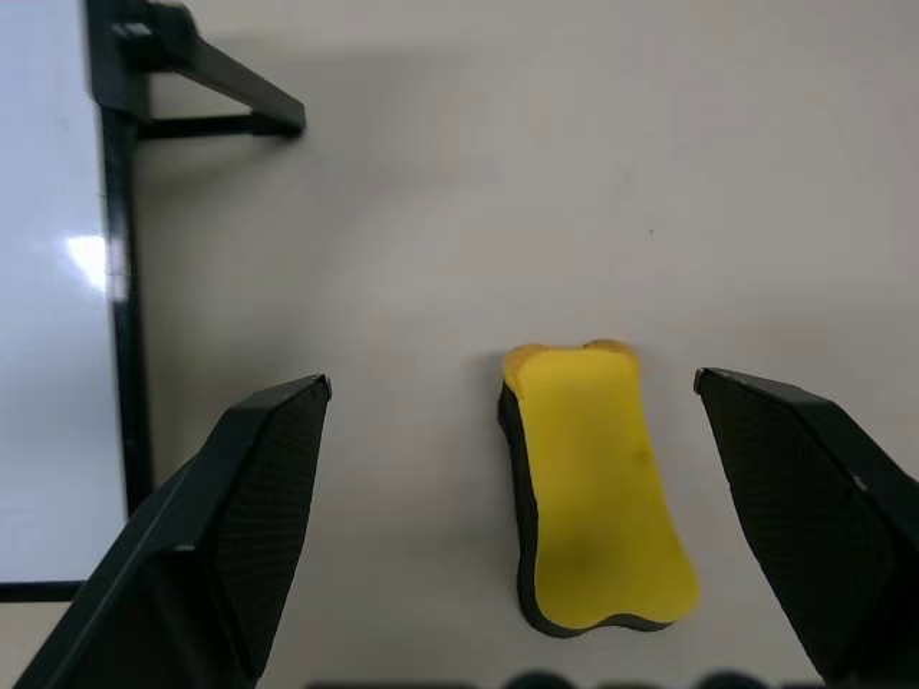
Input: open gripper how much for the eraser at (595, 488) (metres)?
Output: 0.039 m
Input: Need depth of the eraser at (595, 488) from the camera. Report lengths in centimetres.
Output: 14.7 cm
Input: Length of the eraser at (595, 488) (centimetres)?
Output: 7.2 cm
